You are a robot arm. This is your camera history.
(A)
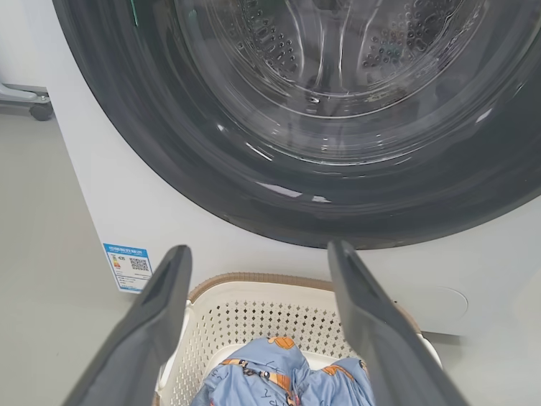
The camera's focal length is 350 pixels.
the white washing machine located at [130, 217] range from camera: 46 cm.
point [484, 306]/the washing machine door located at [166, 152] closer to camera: The washing machine door located at [166, 152].
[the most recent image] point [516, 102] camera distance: 31 cm.
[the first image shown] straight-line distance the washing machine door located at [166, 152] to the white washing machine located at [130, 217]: 15 cm.
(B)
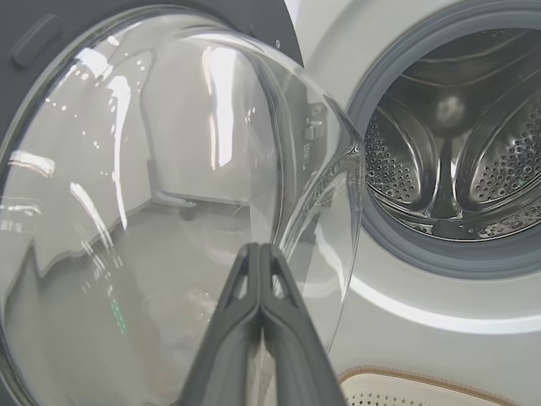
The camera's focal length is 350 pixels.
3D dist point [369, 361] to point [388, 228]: 23 cm.
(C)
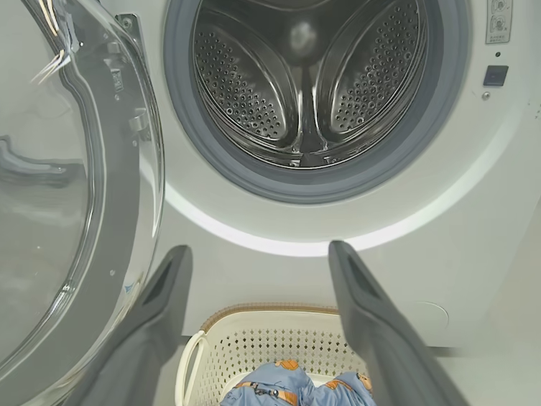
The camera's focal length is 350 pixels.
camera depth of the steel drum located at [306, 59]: 42 cm.
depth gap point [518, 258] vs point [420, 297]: 31 cm.
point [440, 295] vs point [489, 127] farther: Point [440, 295].
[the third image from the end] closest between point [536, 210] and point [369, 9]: Point [369, 9].
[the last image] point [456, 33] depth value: 37 cm.
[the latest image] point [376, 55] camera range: 41 cm.
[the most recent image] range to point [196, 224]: 49 cm.
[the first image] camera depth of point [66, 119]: 37 cm.
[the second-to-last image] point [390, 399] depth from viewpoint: 53 cm.
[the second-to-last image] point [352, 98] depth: 44 cm.
